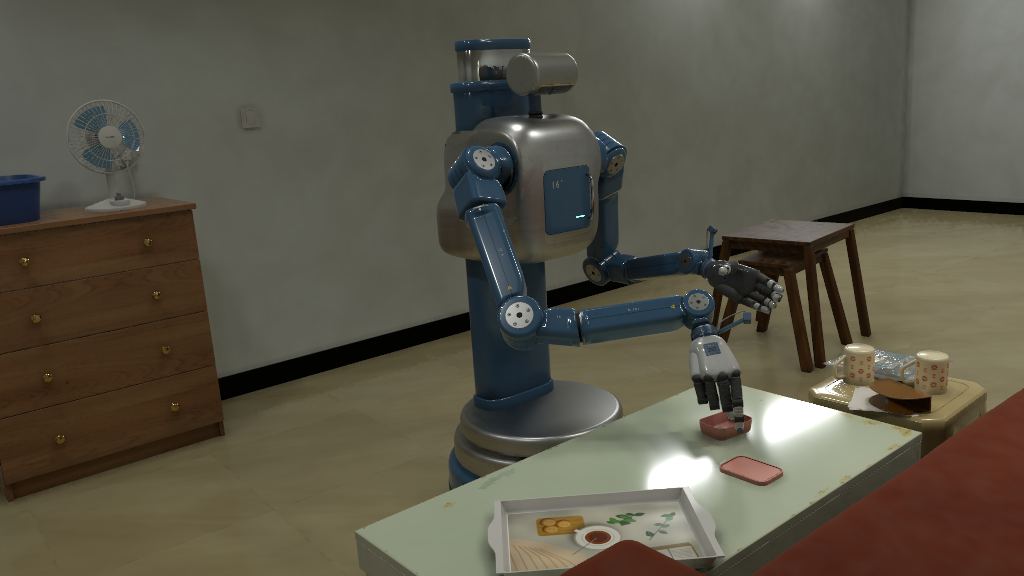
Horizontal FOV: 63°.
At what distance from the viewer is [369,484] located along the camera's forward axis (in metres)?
2.873

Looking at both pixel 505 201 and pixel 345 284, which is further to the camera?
pixel 345 284

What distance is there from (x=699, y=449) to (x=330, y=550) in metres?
1.163

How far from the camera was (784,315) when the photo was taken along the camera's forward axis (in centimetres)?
456.6

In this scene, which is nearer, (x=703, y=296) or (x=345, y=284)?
(x=703, y=296)

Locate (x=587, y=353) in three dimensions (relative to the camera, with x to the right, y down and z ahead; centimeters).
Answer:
(37.4, 32.4, 413.5)

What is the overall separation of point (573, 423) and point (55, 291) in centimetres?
185.7

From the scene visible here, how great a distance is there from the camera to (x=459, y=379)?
12.721ft

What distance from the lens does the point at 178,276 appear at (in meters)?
3.166

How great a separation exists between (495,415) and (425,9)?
2.451 metres

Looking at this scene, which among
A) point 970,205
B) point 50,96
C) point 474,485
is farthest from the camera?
point 970,205

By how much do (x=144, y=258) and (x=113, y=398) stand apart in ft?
1.732

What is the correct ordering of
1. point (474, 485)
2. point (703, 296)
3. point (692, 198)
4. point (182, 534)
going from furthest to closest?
1. point (692, 198)
2. point (182, 534)
3. point (703, 296)
4. point (474, 485)

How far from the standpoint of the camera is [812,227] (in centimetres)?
399.9

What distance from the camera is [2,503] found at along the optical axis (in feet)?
9.552

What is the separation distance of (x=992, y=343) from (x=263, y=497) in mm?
3293

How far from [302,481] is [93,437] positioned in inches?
31.99

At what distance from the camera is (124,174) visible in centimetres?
341.7

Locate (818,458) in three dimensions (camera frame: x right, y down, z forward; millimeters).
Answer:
(695, 386, 1891)

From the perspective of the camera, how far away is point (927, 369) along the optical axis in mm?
2203

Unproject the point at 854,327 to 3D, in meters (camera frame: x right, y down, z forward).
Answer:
(1.753, 0.202, 4.272)

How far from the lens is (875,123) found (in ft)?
23.908

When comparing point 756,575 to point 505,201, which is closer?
point 756,575
